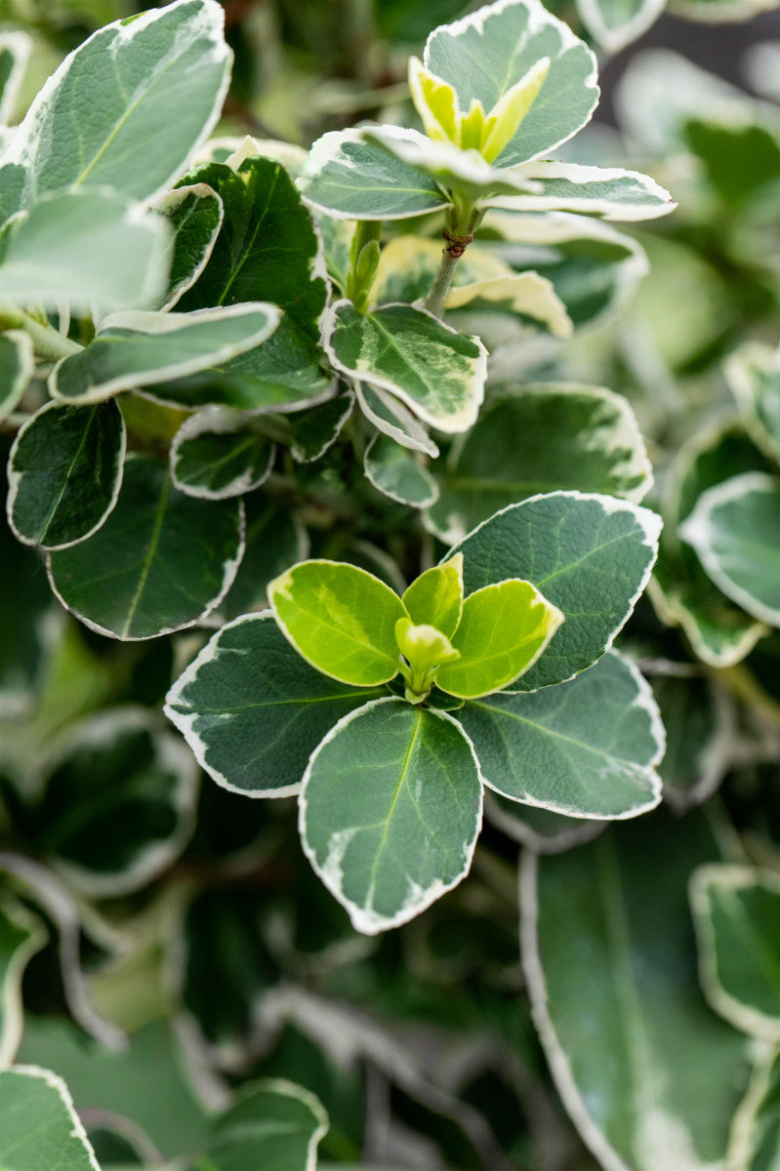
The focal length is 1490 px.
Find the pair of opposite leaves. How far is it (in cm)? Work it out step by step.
Position in the image: (414, 627)
Endpoints: (273, 611), (547, 642)
Apparent size = sqrt((547 - 273)^2 + (642 - 611)^2) = 276 px
Physical size: about 4.9 cm
Depth = focal length * physical size / apparent size = 1490 * 4.9 / 276 = 26.5 cm
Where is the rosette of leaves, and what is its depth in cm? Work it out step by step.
Position in the image: (435, 699)
Endpoints: (222, 784), (646, 576)
Apparent size = sqrt((646 - 222)^2 + (784 - 576)^2) = 472 px
Physical size: about 8.5 cm
Depth = focal length * physical size / apparent size = 1490 * 8.5 / 472 = 26.8 cm
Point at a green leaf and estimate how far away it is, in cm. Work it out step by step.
Position in the image: (390, 810)
Endpoints: (376, 932), (404, 703)
Apparent size = sqrt((404 - 376)^2 + (932 - 703)^2) = 231 px
Physical size: about 3.9 cm
Depth = focal length * physical size / apparent size = 1490 * 3.9 / 231 = 25.2 cm
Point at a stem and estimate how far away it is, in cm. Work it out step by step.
Position in the image: (452, 254)
Endpoints: (432, 312), (470, 204)
Apparent size = sqrt((470 - 432)^2 + (312 - 204)^2) = 114 px
Physical size: about 2.1 cm
Depth = focal length * physical size / apparent size = 1490 * 2.1 / 114 = 27.4 cm
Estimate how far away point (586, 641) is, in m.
0.264
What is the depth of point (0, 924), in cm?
34.3
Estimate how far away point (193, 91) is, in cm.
25.3
